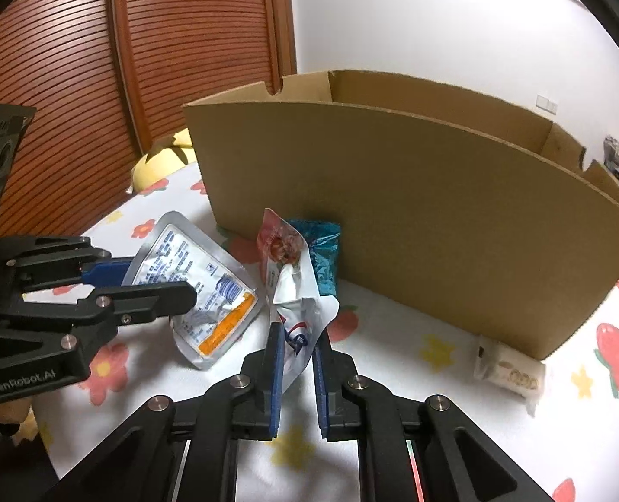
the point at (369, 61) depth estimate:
62.6 in
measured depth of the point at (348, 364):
3.6 in
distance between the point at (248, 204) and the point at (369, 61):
79.9 in
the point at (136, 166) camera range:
21.7 in
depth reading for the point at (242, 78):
35.7 in
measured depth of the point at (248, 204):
7.8 in
